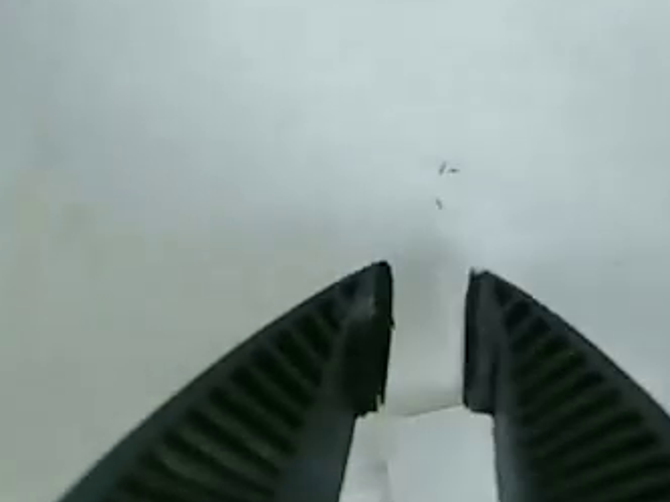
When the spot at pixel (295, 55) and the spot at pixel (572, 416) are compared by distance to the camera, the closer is the spot at pixel (572, 416).
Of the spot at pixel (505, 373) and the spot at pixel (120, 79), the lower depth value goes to the spot at pixel (505, 373).
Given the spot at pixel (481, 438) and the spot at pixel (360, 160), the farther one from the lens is the spot at pixel (481, 438).
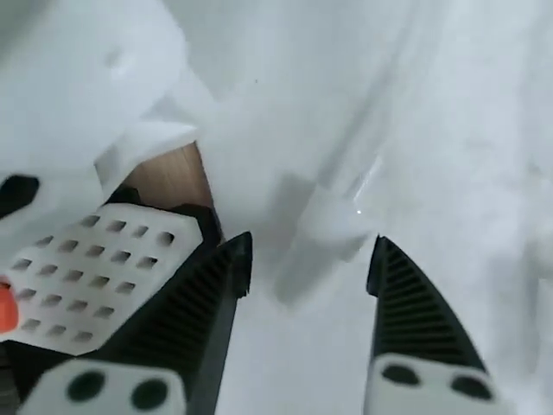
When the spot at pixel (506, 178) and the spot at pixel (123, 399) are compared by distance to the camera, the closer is the spot at pixel (123, 399).
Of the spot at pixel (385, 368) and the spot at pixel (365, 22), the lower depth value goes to the spot at pixel (385, 368).
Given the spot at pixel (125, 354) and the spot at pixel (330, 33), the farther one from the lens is the spot at pixel (330, 33).
